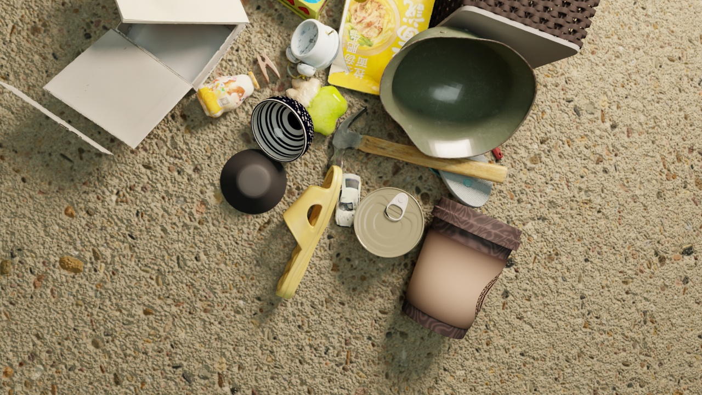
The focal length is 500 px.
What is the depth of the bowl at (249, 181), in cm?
92.9
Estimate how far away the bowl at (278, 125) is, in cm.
91.9
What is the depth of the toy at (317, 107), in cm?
94.9
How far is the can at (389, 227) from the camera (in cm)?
94.4
